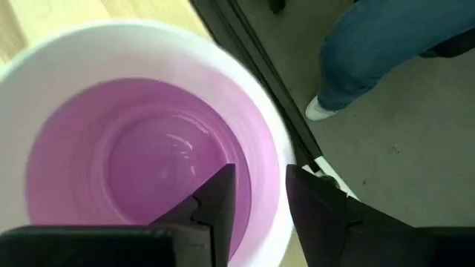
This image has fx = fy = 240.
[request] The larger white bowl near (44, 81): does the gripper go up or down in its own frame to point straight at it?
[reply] It's up in the gripper's frame.
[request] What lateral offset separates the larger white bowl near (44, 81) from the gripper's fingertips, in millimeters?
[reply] From here, 109 mm to the left.
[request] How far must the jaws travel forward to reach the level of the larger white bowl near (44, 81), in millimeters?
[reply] I'd say 25 mm.
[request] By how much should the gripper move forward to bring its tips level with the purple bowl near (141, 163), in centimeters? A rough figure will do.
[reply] Roughly 5 cm ahead of the tips.
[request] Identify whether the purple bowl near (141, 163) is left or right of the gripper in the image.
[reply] Left!
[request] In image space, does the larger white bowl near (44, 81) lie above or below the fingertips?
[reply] In the picture, the larger white bowl near (44, 81) is above the fingertips.
